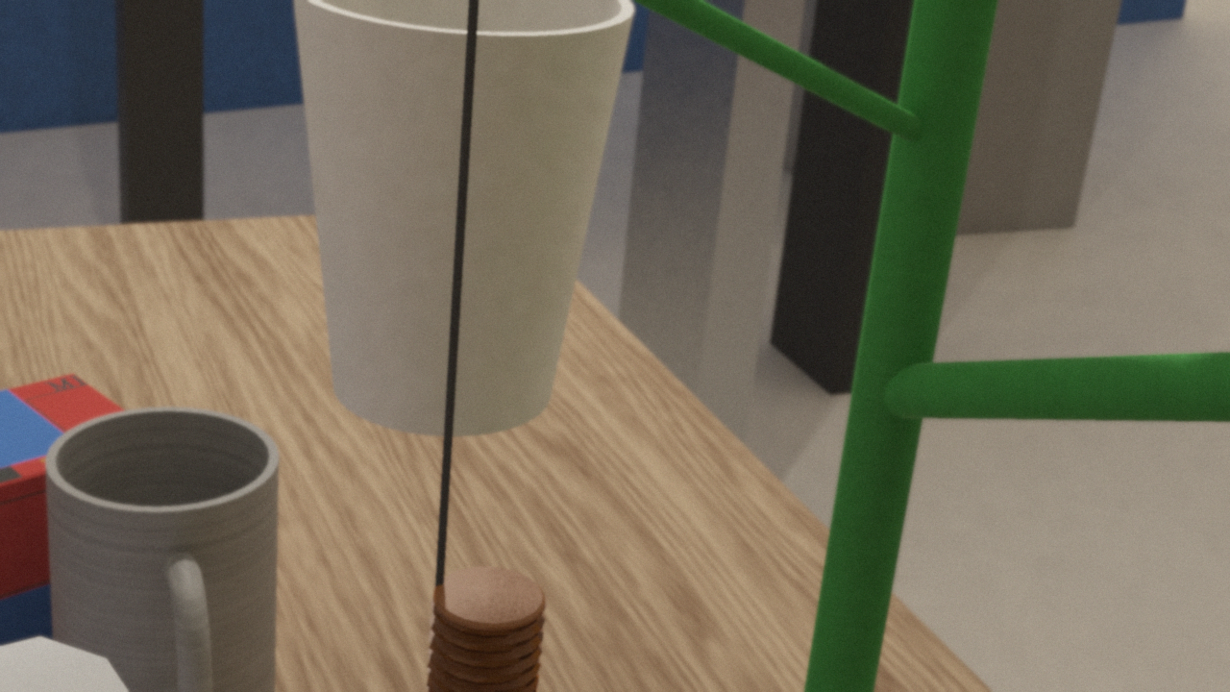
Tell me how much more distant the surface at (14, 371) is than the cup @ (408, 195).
40.5 centimeters.

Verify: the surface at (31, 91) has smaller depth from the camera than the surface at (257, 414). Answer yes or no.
No.

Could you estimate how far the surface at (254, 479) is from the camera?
57.7 centimeters.

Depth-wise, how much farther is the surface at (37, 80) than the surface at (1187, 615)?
121.4 centimeters.

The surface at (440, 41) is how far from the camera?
40.3 centimeters.

